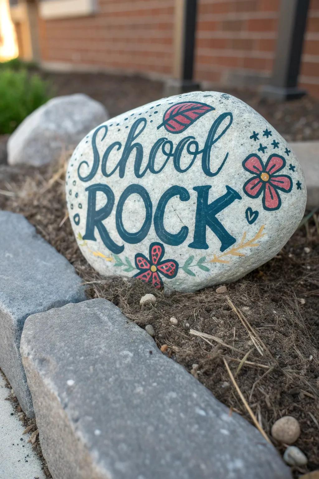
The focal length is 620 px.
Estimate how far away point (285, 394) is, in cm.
67.5
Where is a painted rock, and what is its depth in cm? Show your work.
Pixel: (184, 193)
Opposite edges: (68, 204), (303, 179)
Apparent size = √((303 − 68)² + (204 − 179)²) = 236 px
Physical size ≈ 30.0 cm
Distance from the camera = focal length × physical size / apparent size = 620 × 30.0 / 236 = 78.8 cm
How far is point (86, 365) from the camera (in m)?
0.68
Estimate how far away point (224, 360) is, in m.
0.70
